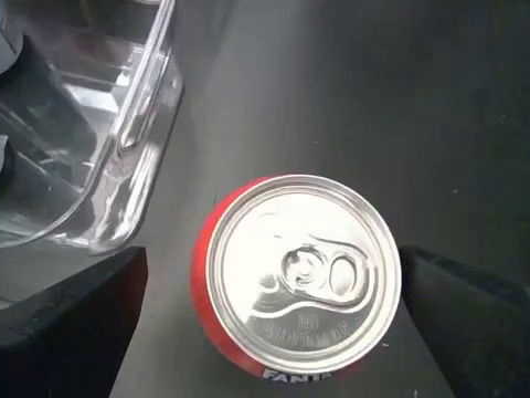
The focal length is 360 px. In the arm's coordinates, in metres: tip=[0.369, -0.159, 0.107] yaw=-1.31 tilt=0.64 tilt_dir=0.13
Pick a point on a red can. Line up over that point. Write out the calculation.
Red can: pixel (296, 280)
Spot straight below the gripper: (274, 264)
Offset right in the image ≈ 0.004 m
Offset up in the image ≈ -0.005 m
Image right, in the arm's axes = (cos(yaw), sin(yaw)) = (cos(-1.31), sin(-1.31)) = (0.258, -0.966)
Image up, in the arm's axes = (-sin(yaw), cos(yaw)) = (0.966, 0.258)
Move = offset right × image right + offset up × image up = 0.004 × (0.258, -0.966) + (-0.005) × (0.966, 0.258) = (-0.004, -0.005) m
New position = tip + move = (0.369, -0.159) + (-0.004, -0.005) = (0.365, -0.164) m
Length of the move = √((-0.004)² + (-0.005)²) = 0.006 m
Lined up before the move (within 0.02 m)? 0.006 < 0.02, so yes
